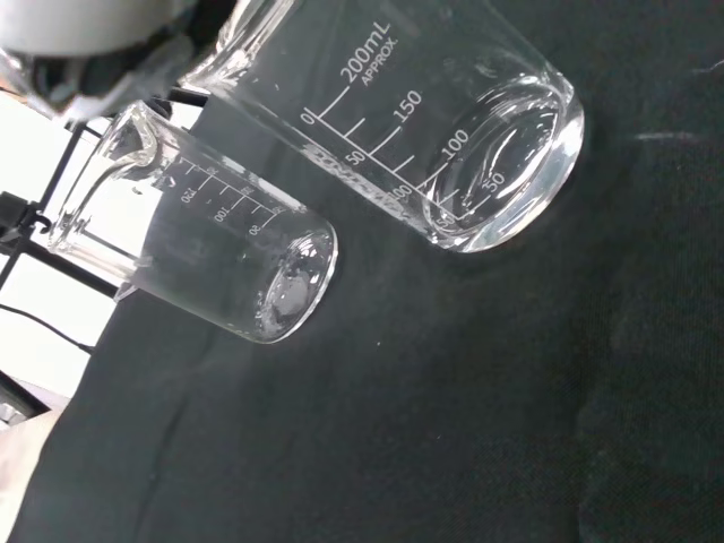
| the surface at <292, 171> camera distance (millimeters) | 384 |
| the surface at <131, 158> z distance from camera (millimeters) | 244 |
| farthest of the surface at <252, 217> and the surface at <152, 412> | surface at <152, 412> |
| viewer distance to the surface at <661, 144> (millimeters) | 174 |
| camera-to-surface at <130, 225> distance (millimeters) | 252 |
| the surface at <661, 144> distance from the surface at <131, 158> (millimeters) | 171 |
